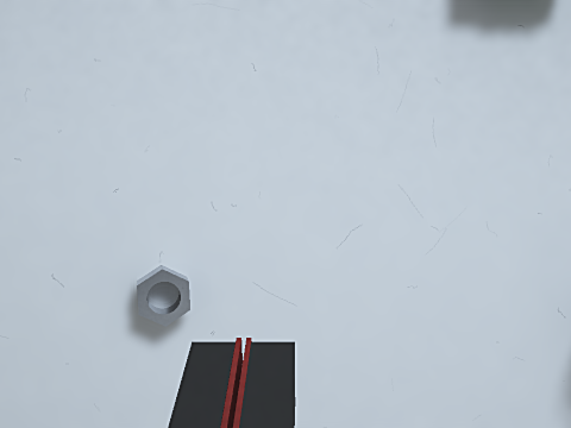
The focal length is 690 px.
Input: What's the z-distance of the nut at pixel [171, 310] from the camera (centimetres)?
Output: 21.9 cm
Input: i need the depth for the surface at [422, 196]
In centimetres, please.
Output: 24.2 cm
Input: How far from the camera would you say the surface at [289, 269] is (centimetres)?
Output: 23.4 cm
